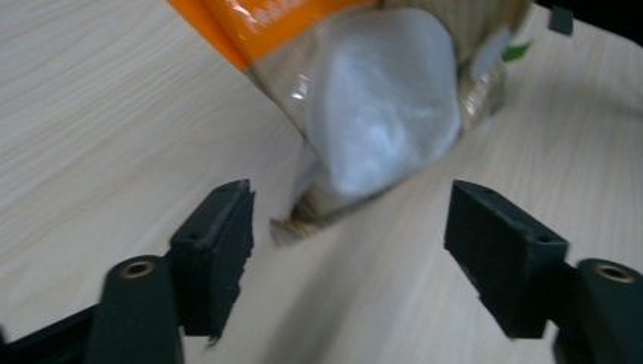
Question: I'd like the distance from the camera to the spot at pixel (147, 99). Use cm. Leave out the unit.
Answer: 19.9

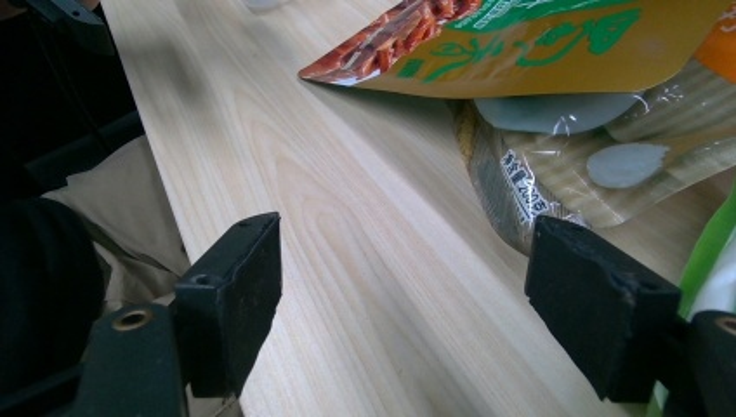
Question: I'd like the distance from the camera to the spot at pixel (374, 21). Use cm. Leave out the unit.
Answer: 29.3

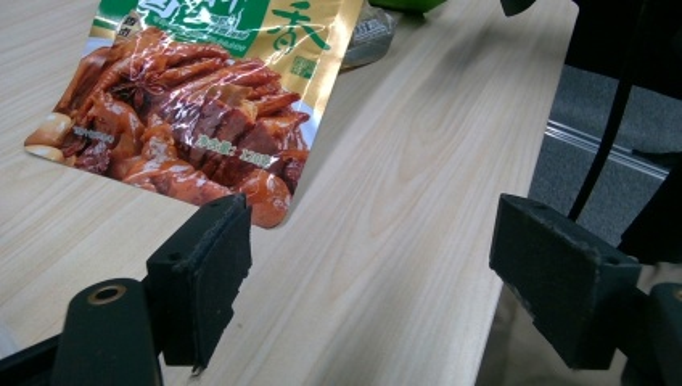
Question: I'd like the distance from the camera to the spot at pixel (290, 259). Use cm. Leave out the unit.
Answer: 17.2

